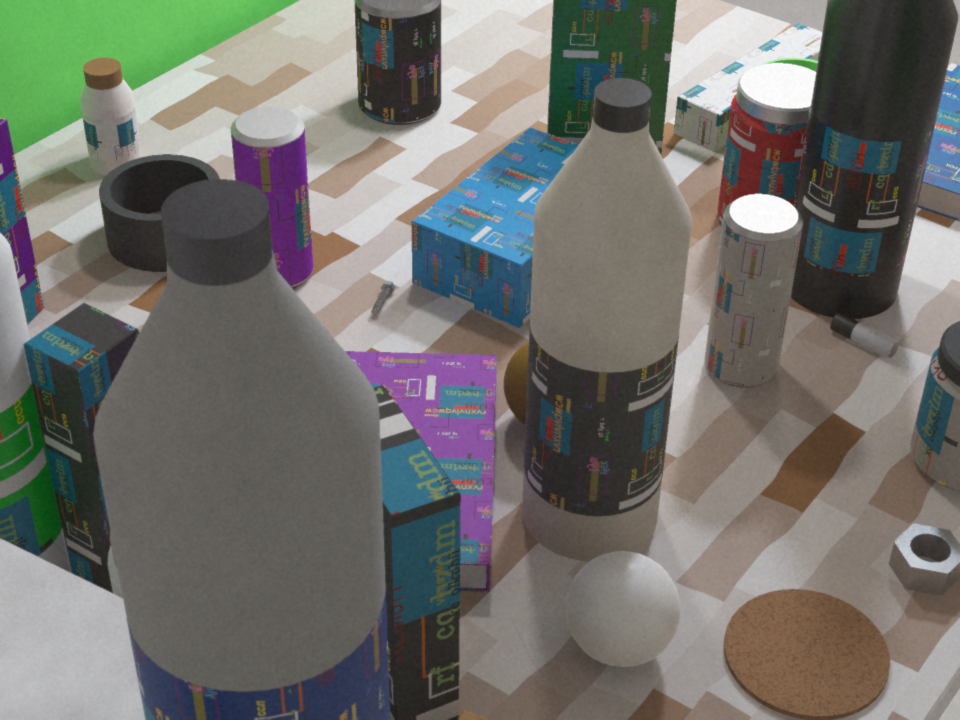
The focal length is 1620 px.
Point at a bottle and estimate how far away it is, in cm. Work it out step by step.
Position in the image: (244, 486)
Edges: (97, 456), (380, 446)
Size in the image = √((380 - 97)² + (456 - 446)²) = 283 px
Physical size ≈ 8.5 cm
Distance from the camera = focal length · physical size / size in the image = 1620 · 8.5 / 283 = 48.7 cm
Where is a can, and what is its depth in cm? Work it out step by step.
Position in the image: (398, 59)
Edges: (357, 62), (440, 62)
Size in the image = 440 - 357 = 83 px
Physical size ≈ 7.1 cm
Distance from the camera = focal length · physical size / size in the image = 1620 · 7.1 / 83 = 138.6 cm
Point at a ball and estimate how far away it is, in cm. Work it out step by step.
Position in the image: (623, 609)
Edges: (623, 551), (623, 666)
Size in the image = 666 - 551 = 115 px
Physical size ≈ 6.5 cm
Distance from the camera = focal length · physical size / size in the image = 1620 · 6.5 / 115 = 91.6 cm
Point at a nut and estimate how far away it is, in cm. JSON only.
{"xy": [923, 570], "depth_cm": 99.2}
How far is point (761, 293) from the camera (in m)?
1.095
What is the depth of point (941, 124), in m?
1.387
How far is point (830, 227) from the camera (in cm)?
117.2
